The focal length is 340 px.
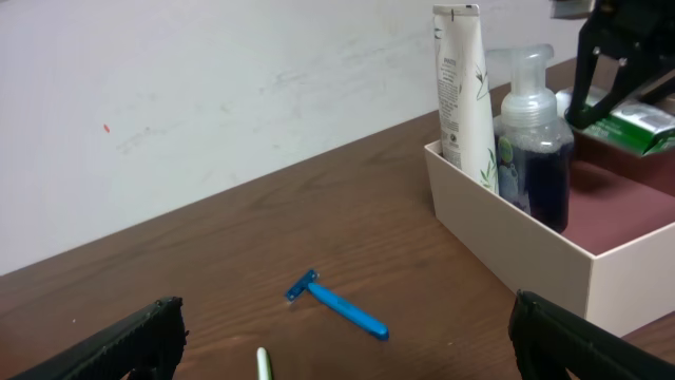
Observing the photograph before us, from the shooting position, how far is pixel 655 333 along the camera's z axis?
0.224m

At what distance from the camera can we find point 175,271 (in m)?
0.446

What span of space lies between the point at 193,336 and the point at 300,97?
1.293 feet

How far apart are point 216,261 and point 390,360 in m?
0.269

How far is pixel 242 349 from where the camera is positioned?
31.1cm

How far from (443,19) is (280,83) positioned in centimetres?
33.1

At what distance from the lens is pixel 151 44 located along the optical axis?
1.621 ft

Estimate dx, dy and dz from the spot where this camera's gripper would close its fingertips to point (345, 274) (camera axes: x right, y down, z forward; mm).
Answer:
(7, 54, 260)

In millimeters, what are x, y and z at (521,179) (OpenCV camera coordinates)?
(163, -10, 306)

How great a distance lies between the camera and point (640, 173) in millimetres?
331

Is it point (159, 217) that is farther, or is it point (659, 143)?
point (159, 217)

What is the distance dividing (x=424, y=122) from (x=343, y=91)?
0.519ft

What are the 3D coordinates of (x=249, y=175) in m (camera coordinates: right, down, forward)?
(-0.162, -0.027, 0.617)

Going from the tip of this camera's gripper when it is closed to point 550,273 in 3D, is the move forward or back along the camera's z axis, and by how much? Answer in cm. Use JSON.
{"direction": "forward", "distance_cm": 12.5}

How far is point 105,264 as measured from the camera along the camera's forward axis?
1.684ft

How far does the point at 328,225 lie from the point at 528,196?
229mm

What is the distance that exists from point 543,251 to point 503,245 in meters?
0.049

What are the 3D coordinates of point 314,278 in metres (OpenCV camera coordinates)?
(-0.026, 0.092, 0.362)

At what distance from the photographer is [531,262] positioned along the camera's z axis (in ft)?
0.778

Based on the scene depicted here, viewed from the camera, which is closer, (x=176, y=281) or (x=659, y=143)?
(x=659, y=143)

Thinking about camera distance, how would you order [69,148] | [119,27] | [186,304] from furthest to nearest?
[69,148]
[119,27]
[186,304]

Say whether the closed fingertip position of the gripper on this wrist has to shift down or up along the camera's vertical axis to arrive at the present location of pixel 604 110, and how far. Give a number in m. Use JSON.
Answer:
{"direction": "up", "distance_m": 0.096}

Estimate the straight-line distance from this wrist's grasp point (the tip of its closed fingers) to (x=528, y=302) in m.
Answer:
0.050

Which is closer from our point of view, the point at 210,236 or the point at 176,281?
the point at 176,281

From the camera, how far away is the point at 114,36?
479 mm

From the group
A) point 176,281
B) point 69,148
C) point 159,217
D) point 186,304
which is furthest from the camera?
point 159,217

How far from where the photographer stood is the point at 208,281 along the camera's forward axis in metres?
0.409
